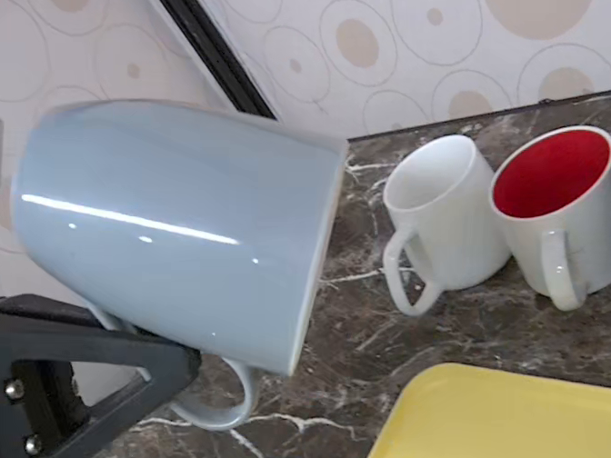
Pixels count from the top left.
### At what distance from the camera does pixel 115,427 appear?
22.9 centimetres.

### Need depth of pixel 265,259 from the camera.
18.5 centimetres.

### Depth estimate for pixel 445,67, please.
72.3 centimetres.

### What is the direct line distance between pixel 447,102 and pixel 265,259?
60.9 centimetres.

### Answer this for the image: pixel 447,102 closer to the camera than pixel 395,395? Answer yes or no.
No.

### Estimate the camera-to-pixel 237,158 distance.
19.3 centimetres.

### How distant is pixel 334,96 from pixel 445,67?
17.3 centimetres.

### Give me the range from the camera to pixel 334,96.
84.9 centimetres.

